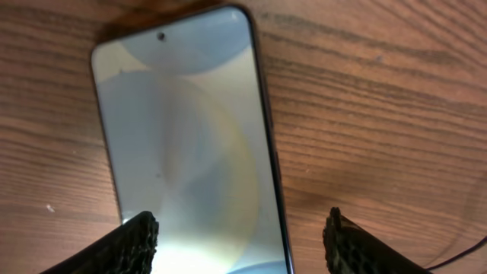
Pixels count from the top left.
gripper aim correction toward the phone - 1 inch to the left, 2 inches up
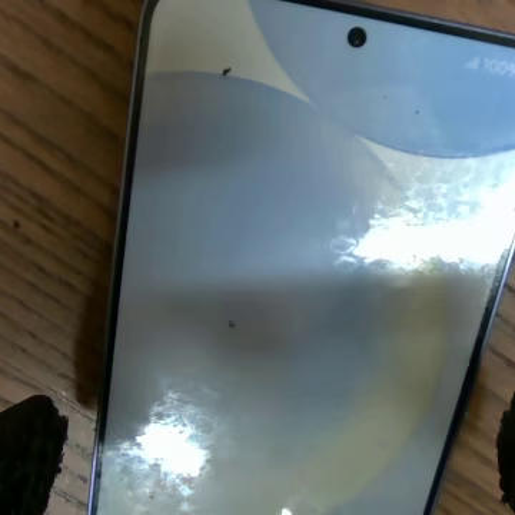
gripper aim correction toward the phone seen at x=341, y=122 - 0 inches to the right, 2 inches up
